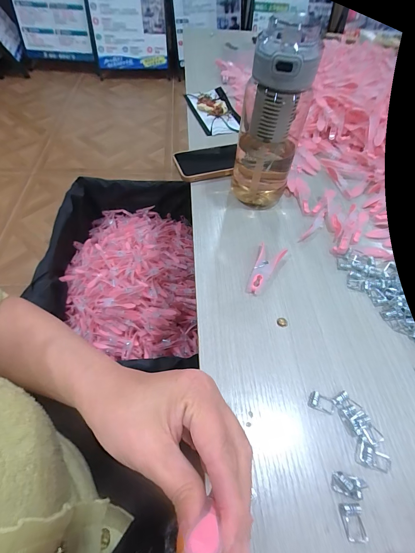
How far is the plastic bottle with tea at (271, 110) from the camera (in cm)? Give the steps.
Edges: (297, 13), (253, 206)
Physical span ~ 25.5 cm
Span in pixels = sqrt((297 - 253)**2 + (206 - 13)**2) = 198 px
Focal length ~ 280 px
Depth = focal length * physical span / span in pixels = 280 * 25.5 / 198 = 36.1 cm
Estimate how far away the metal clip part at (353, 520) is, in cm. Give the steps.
Edges: (348, 503), (358, 543)
Physical span ~ 3.2 cm
Span in pixels = sqrt((358 - 348)**2 + (543 - 503)**2) = 41 px
Depth = focal length * physical span / span in pixels = 280 * 3.2 / 41 = 21.9 cm
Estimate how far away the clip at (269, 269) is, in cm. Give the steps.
Edges: (264, 244), (248, 292)
Physical span ~ 6.4 cm
Span in pixels = sqrt((264 - 248)**2 + (292 - 244)**2) = 51 px
Depth = focal length * physical span / span in pixels = 280 * 6.4 / 51 = 35.1 cm
